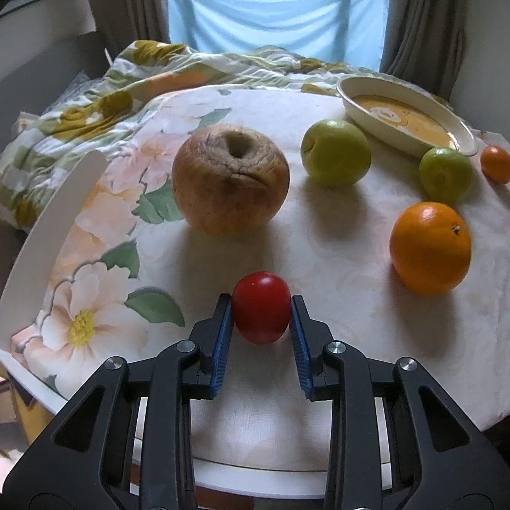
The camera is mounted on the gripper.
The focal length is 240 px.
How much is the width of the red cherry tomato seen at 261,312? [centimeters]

roughly 2.6 cm

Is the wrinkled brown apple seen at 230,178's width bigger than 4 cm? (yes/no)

yes

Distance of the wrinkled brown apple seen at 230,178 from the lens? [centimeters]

The wrinkled brown apple seen at 230,178 sits about 11.2 cm away.

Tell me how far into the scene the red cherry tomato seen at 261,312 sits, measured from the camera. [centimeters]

10.0 cm or so.

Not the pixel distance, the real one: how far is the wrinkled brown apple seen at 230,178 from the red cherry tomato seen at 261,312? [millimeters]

Best guess: 63 mm.

